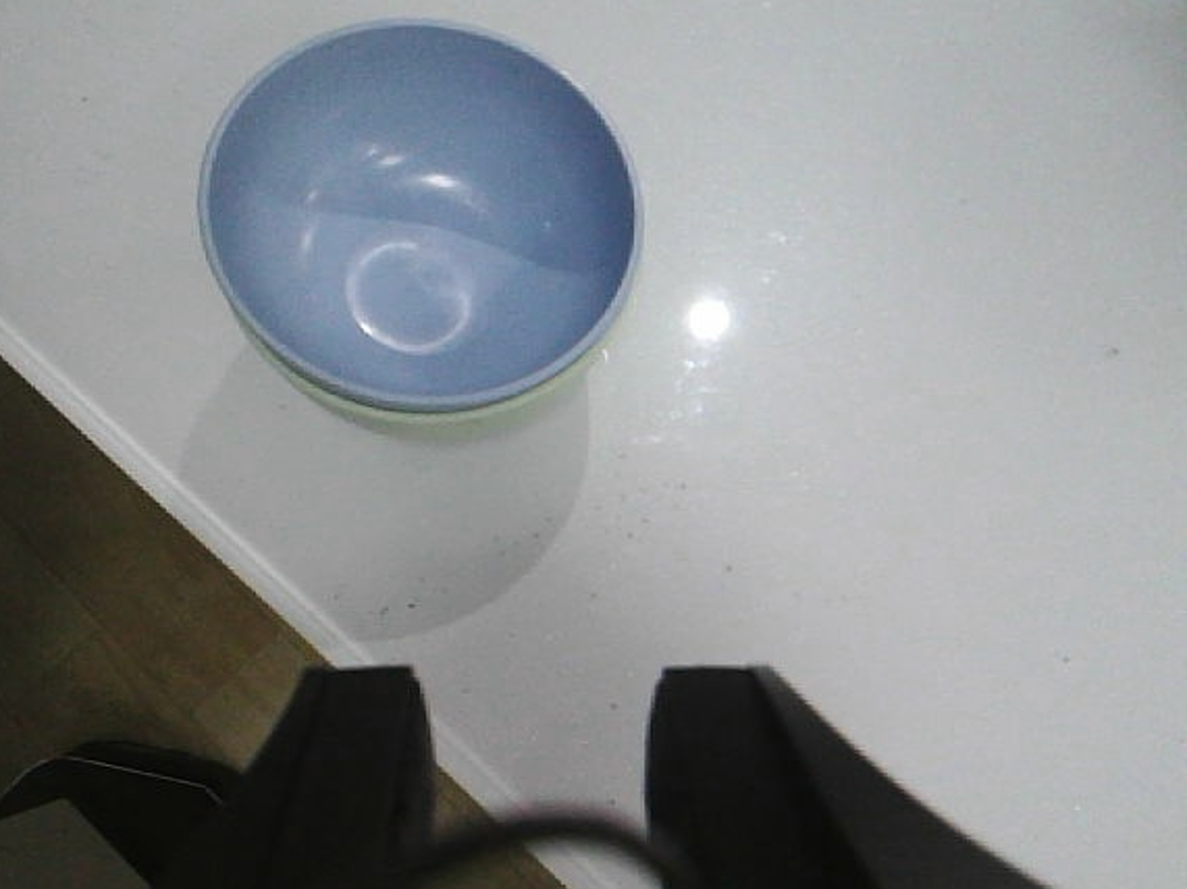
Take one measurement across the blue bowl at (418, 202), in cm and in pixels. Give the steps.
Actual size ≈ 13.4 cm
Opposite edges: (200, 217), (637, 217)
Size in the image = 637 - 200 = 437 px
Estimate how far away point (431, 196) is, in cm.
37.5
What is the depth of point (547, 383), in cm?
30.7
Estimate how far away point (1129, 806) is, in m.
0.317
